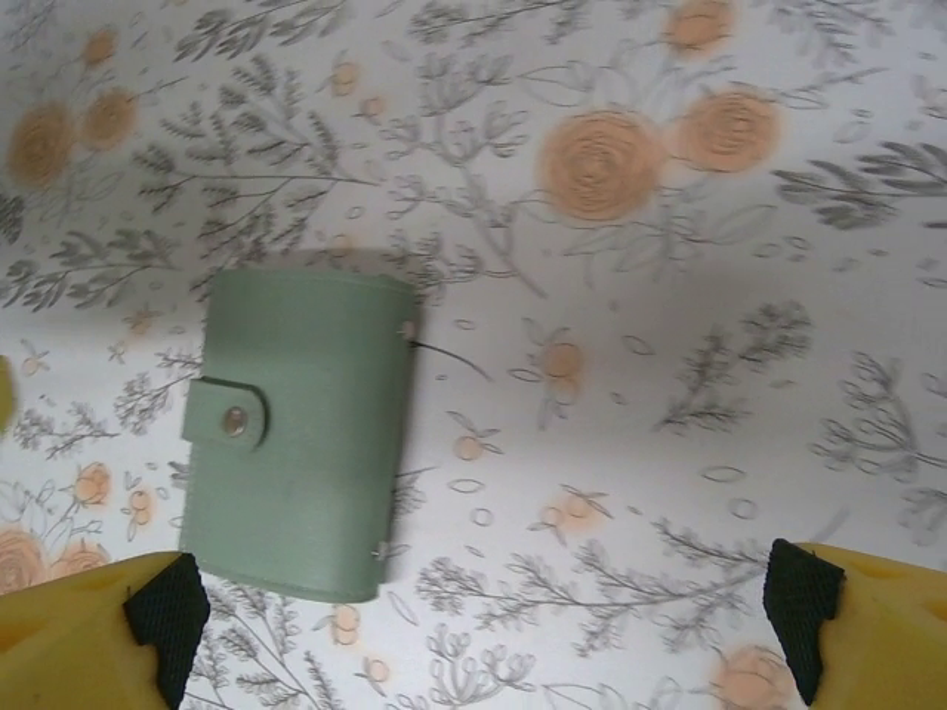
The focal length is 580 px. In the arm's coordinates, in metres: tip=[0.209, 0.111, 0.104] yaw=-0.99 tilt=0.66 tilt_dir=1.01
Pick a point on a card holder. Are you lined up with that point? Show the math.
Card holder: at (298, 435)
Going straight down, the gripper lands at: (572, 509)
Error right in the image: about -0.083 m
Error up in the image: about 0.025 m
Image right, in the arm's axes = (cos(yaw), sin(yaw)) = (cos(-0.99), sin(-0.99)) = (0.549, -0.836)
Image up, in the arm's axes = (-sin(yaw), cos(yaw)) = (0.836, 0.549)
Move = error right * image right + error up * image up = -0.083 * (0.549, -0.836) + 0.025 * (0.836, 0.549) = (-0.025, 0.083) m
New position = tip + move = (0.209, 0.111) + (-0.025, 0.083) = (0.184, 0.194) m
Length of the move = sqrt((-0.025)^2 + 0.083^2) = 0.087 m
Lined up (within 0.02 m)? 0.087 >= 0.02, so no
